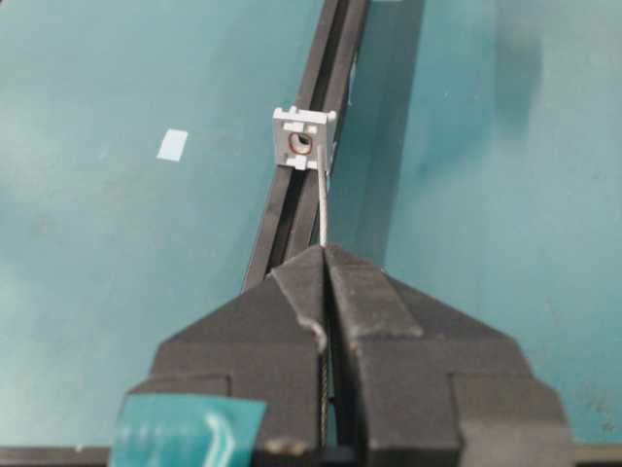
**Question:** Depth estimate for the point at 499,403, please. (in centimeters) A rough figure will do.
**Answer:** approximately 7 centimeters

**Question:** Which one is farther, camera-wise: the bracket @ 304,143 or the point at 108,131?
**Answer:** the point at 108,131

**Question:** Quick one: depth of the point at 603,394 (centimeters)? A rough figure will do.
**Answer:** approximately 23 centimeters

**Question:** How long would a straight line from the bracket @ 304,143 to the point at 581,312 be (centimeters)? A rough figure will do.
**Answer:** approximately 13 centimeters

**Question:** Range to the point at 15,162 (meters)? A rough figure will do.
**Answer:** approximately 0.29 meters

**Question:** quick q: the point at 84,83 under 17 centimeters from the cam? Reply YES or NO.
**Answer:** NO

